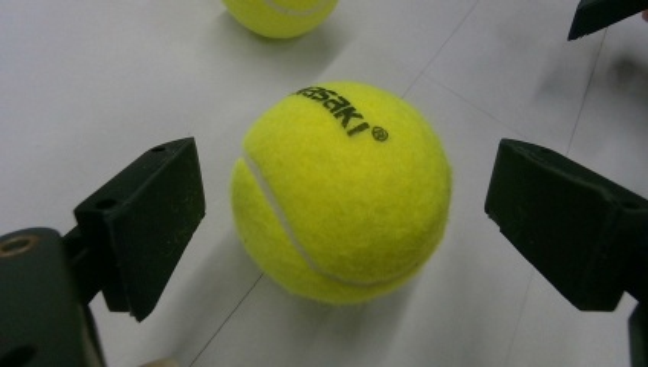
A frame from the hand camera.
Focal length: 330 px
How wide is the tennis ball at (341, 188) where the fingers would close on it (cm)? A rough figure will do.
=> 6 centimetres or so.
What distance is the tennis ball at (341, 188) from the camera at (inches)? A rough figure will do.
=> I'd say 3 inches.
